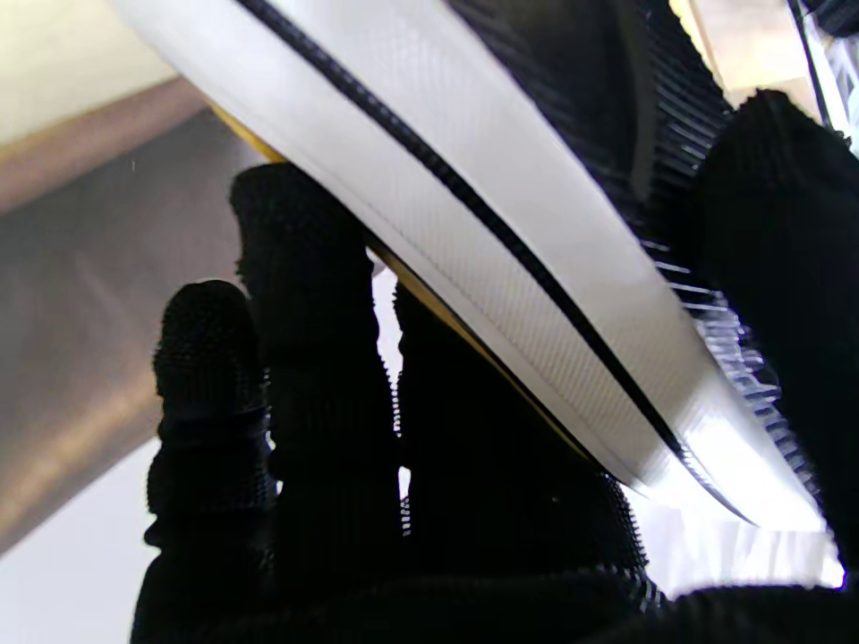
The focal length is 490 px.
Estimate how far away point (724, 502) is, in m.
0.09
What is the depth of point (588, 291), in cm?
7.1
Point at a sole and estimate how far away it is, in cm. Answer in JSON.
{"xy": [365, 83], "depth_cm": 5.7}
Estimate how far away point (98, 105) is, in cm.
32.5
